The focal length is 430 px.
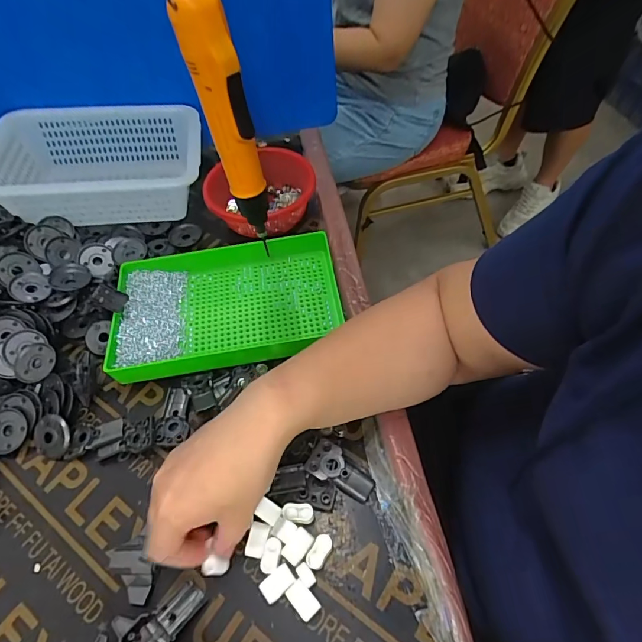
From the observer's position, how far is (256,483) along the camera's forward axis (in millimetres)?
300

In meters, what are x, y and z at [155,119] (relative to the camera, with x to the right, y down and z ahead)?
(-0.239, -0.292, 0.615)

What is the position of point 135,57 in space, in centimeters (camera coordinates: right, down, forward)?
(-25.2, -35.9, 57.9)

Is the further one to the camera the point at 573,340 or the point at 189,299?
the point at 189,299

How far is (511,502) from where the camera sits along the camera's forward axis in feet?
1.09

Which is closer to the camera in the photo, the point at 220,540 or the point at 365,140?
the point at 220,540

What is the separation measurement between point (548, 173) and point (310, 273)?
1.18 meters

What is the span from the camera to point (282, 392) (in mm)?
313

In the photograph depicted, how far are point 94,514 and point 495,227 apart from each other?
4.420 ft

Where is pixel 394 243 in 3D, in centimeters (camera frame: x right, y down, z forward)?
(24.6, -26.0, 142.5)

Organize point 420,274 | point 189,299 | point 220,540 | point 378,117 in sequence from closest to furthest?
point 220,540 → point 189,299 → point 378,117 → point 420,274

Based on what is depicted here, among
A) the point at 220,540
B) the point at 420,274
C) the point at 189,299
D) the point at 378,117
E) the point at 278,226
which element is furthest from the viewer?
the point at 420,274

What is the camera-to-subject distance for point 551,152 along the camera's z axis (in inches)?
50.00

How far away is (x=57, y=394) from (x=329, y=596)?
323mm

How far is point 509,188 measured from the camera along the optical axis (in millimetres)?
1548

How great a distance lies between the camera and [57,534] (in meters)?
0.38

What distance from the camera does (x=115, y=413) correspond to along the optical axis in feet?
1.44

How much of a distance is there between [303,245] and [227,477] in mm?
302

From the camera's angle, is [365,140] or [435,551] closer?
[435,551]

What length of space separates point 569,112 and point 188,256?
1143 millimetres

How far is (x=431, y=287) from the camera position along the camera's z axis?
0.41 meters

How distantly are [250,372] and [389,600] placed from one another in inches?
9.30

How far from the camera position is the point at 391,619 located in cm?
32.2
